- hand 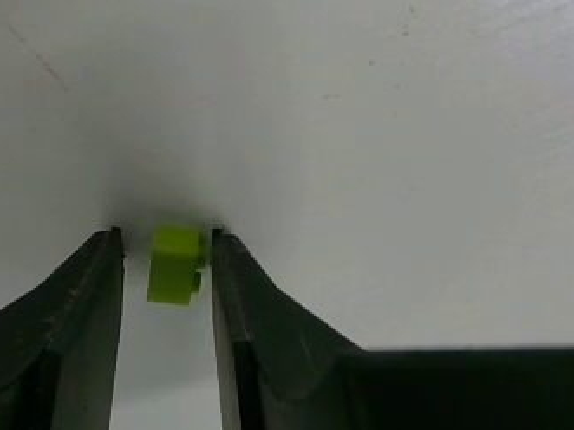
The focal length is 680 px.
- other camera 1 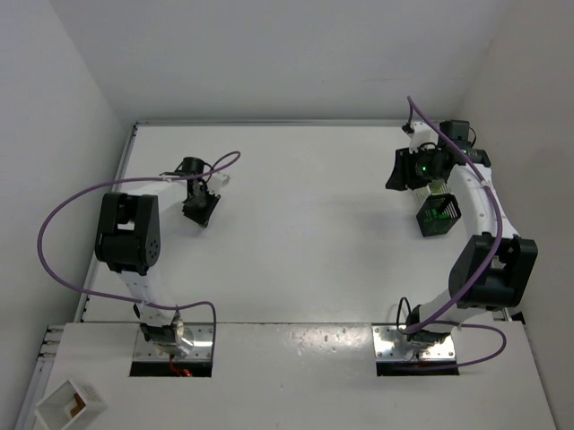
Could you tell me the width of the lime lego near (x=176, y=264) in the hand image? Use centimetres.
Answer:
1.1 cm
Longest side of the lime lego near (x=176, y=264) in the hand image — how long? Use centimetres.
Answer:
1.8 cm
